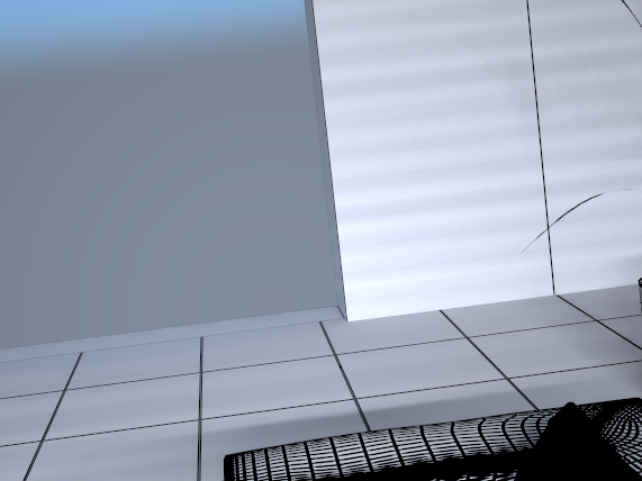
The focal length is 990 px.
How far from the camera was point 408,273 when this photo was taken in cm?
504

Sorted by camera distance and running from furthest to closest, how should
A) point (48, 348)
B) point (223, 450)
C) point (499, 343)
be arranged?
point (48, 348)
point (499, 343)
point (223, 450)

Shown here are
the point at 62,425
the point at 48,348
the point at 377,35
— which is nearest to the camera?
the point at 62,425

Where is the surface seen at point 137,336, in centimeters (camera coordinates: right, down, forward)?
(-96, 50, 519)

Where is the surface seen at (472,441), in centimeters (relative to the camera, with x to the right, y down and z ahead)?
(29, 38, 198)

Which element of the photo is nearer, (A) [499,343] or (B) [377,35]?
(A) [499,343]

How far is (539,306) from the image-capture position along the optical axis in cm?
497

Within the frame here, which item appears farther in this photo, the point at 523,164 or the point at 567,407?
the point at 523,164

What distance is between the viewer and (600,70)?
498cm

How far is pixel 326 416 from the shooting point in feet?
12.4

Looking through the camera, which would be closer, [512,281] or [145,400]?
[145,400]

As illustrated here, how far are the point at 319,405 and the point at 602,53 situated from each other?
236cm

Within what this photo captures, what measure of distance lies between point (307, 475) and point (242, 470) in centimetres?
14

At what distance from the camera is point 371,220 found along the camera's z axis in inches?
196

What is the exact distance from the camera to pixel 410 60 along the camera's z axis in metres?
4.86

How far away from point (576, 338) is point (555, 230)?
84 centimetres

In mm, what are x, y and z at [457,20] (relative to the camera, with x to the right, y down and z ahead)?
(674, -1085, 4855)

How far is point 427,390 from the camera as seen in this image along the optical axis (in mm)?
3941

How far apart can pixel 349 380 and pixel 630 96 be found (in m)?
2.13

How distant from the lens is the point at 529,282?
5.12 meters

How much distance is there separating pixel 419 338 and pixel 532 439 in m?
2.67

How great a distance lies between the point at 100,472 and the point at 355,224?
198 cm

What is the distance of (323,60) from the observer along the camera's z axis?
4.81 metres
